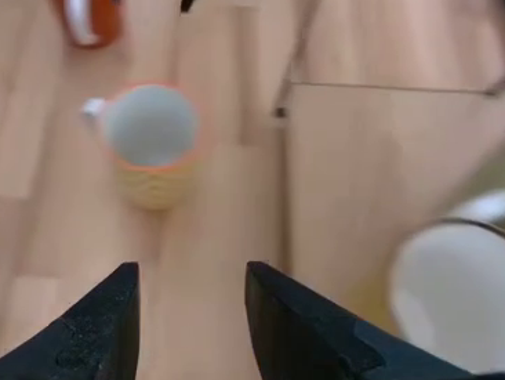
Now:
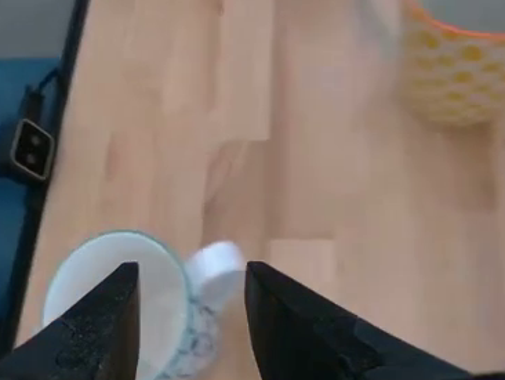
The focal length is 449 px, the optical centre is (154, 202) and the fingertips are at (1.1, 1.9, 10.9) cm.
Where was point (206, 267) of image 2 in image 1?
out of view
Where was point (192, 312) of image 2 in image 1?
out of view
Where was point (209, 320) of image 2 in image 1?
out of view
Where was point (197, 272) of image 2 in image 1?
out of view
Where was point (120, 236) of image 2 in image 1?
out of view
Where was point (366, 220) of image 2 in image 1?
[83, 266]
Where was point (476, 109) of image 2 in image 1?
[159, 200]
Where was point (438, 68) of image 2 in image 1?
[132, 175]
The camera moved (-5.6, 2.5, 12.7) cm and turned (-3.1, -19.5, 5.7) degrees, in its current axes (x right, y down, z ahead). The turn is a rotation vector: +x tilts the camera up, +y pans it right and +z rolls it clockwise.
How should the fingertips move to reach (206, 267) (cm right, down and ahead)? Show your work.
Match in image 1: out of view, so can't triangulate
Depth ≈ 22.3 cm
Right of the camera = (x − centre x) × depth ÷ focal length = (206 − 154) × 22.3 ÷ 449 = 2.6 cm
Down from the camera = (y − centre y) × depth ÷ focal length = (267 − 202) × 22.3 ÷ 449 = 3.2 cm
From the fingertips = (right, down, depth) − fingertips = (2.6, 3.2, 22.3) − (1.1, 1.9, 10.9) = (1.5, 1.3, 11.4) cm
Between the fingers? no
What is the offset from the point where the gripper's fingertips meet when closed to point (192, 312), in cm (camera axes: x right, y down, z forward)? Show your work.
Match in image 1: out of view, so can't triangulate
Depth ≈ 20.8 cm
Right of the camera = (x − centre x) × depth ÷ focal length = (192 − 154) × 20.8 ÷ 449 = 1.8 cm
Down from the camera = (y − centre y) × depth ÷ focal length = (312 − 202) × 20.8 ÷ 449 = 5.1 cm
From the fingertips = (right, down, depth) − fingertips = (1.8, 5.1, 20.8) − (1.1, 1.9, 10.9) = (0.7, 3.2, 9.9) cm
Between the fingers? no
